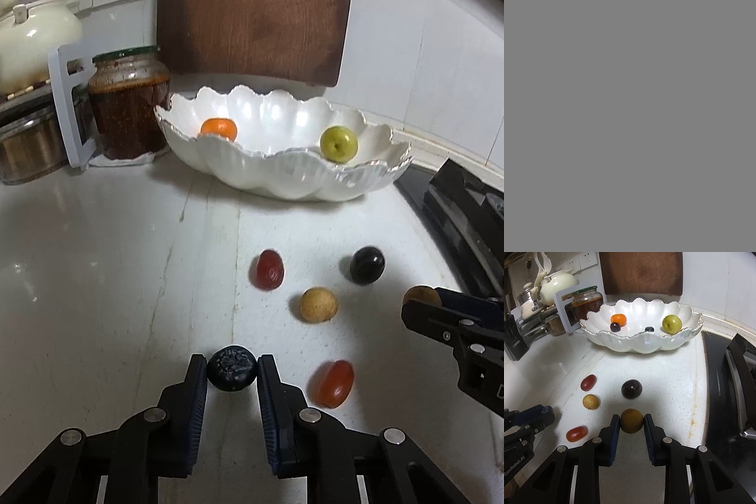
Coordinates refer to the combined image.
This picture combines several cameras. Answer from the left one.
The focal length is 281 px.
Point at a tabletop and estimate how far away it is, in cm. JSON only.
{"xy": [76, 278], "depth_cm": 18.6}
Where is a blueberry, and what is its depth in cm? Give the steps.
Position in the image: (232, 368)
Opposite edges: (220, 349), (244, 389)
Apparent size = √((244 − 220)² + (389 − 349)²) = 47 px
Actual size ≈ 2.0 cm
Distance = focal length × actual size / apparent size = 281 × 2.0 / 47 = 12.0 cm
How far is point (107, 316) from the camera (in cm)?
16.6
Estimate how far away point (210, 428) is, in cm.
12.7
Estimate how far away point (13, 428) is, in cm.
11.1
